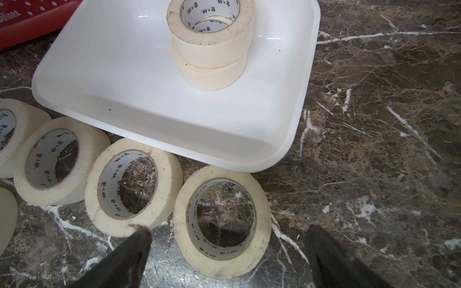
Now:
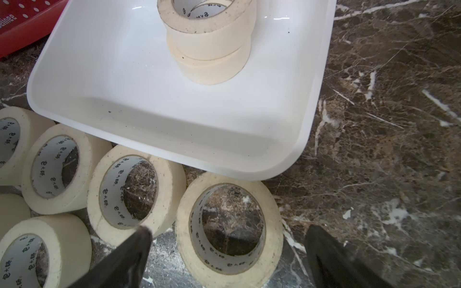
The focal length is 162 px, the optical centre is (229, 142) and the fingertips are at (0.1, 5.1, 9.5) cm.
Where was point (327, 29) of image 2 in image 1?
[311, 50]
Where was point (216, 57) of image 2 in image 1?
[217, 67]
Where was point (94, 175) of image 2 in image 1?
[94, 167]
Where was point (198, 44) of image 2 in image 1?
[202, 54]
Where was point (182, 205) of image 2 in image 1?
[180, 197]
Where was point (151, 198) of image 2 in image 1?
[148, 193]
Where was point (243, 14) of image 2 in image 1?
[242, 32]
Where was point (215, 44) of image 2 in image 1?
[217, 55]
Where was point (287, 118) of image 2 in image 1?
[276, 123]
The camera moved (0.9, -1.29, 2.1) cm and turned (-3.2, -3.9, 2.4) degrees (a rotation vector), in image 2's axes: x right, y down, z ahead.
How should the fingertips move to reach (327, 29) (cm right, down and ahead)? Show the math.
In image 1: (311, 50)
Lens distortion: small
Corrected for the turn = (311, 50) rotated by (3.2, 3.9, -2.4) degrees = (324, 30)
Disparity in x = 324 - 327 = -3 px, too small to triangulate
Estimated depth ≈ 15.2 cm
Right of the camera ≈ 9.2 cm
Down from the camera ≈ -9.9 cm
Offset = (right, down, depth) - fingertips = (9.2, -9.9, 15.2) - (0.1, 5.1, 9.5) = (9.1, -15.0, 5.7) cm
Between the fingers? no
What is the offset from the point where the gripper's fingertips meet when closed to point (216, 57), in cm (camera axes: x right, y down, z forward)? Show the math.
In image 1: (217, 67)
Lens distortion: small
Corrected for the turn = (217, 67) rotated by (3.2, 3.9, -2.4) degrees = (224, 56)
Disparity in x = 224 - 216 = 8 px, too small to triangulate
Estimated depth ≈ 19.9 cm
Right of the camera ≈ -1.6 cm
Down from the camera ≈ -9.8 cm
Offset = (right, down, depth) - fingertips = (-1.6, -9.8, 19.9) - (0.1, 5.1, 9.5) = (-1.7, -14.9, 10.4) cm
Between the fingers? no
